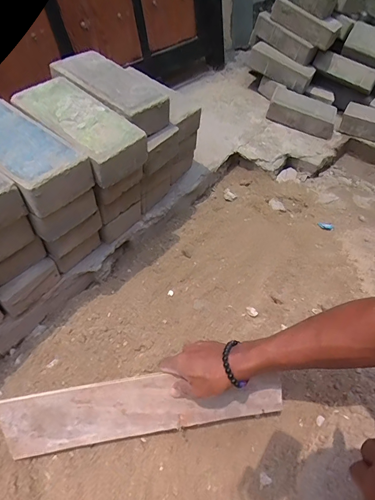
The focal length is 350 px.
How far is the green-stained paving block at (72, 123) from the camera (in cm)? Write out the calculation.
Opposite edges: (38, 84), (132, 173)
Real size ≈ 22.1 cm
Size in pixels = √((132 - 38)² + (173 - 84)²) = 129 px
Depth = focal length · real size / size in pixels = 350 · 22.1 / 129 = 60.0 cm
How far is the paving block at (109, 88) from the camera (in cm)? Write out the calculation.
Opposite edges: (58, 60), (165, 127)
Real size ≈ 24.0 cm
Size in pixels = √((165 - 58)² + (127 - 60)²) = 126 px
Depth = focal length · real size / size in pixels = 350 · 24.0 / 126 = 66.7 cm
